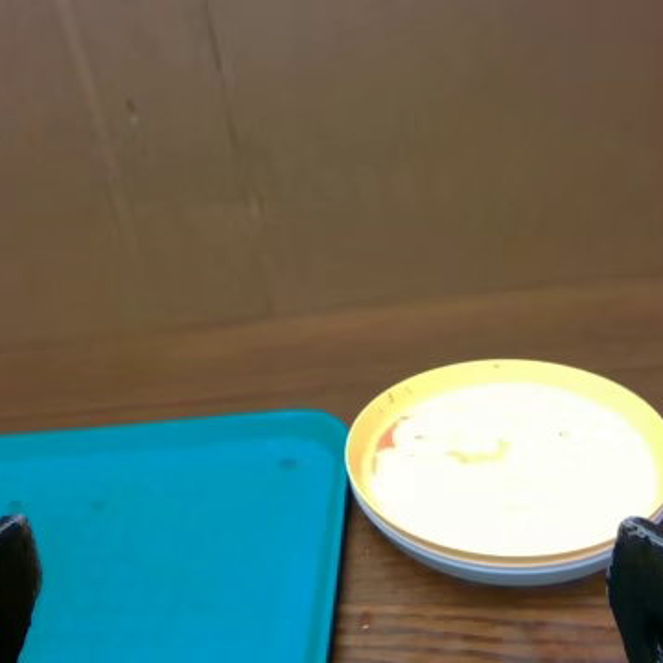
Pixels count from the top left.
For the fingertips to be even with the teal tray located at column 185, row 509, the arm must advance 24 cm.
The lateral shift required before the jaws line up with the teal tray is 9 cm to the left.
